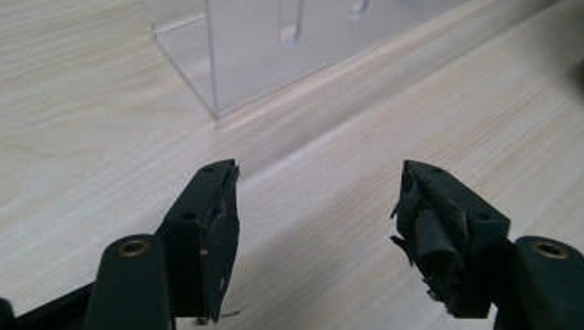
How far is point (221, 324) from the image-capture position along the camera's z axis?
4.63 inches

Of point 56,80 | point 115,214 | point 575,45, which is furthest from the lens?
point 575,45

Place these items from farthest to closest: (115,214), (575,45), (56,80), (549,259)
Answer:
(575,45), (56,80), (115,214), (549,259)

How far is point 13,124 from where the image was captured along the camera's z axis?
14.7cm

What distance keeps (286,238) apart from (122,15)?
0.153 meters

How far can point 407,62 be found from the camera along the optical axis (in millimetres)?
197

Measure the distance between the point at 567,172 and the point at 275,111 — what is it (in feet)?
0.488

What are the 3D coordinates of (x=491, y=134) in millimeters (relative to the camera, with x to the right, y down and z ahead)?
(103, -16, 178)

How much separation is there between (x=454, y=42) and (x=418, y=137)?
83mm

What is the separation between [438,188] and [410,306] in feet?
0.220

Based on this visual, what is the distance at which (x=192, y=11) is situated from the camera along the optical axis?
0.188m

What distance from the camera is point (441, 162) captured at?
0.164 m

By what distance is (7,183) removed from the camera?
134mm

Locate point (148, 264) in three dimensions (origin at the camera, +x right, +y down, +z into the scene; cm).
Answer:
(-2.7, 1.8, 6.3)

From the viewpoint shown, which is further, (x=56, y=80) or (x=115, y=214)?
(x=56, y=80)

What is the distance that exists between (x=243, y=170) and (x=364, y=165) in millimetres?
55

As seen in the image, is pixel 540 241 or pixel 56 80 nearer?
pixel 540 241

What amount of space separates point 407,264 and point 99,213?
0.122 metres

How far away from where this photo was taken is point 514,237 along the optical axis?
5.68 inches

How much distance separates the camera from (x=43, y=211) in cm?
13.0

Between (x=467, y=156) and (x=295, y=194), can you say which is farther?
(x=467, y=156)

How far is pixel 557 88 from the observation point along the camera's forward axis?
20.2 cm

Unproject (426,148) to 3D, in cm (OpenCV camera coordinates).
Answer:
(6.5, -0.8, 16.8)
